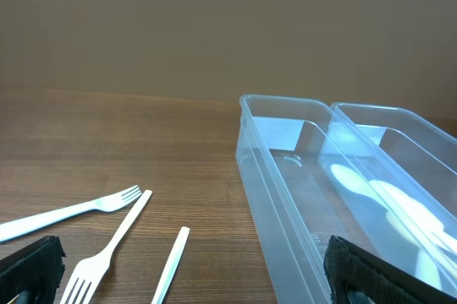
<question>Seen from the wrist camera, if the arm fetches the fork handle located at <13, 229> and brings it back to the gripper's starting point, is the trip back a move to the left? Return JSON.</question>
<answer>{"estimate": "no"}</answer>
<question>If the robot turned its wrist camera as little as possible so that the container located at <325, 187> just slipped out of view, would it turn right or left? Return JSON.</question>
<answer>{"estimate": "left"}</answer>
